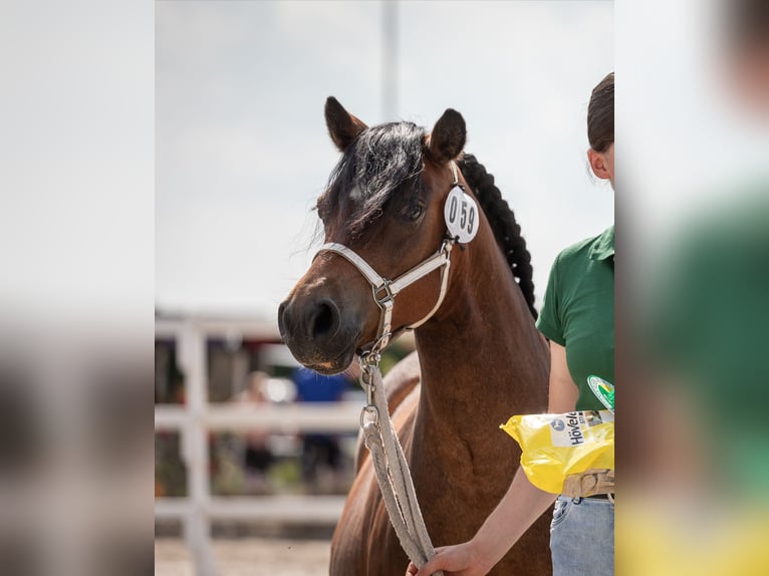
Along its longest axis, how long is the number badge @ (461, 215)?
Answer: 0.12 meters
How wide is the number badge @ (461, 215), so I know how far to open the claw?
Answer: 0.07 meters
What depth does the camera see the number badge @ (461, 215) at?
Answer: 2.63 meters
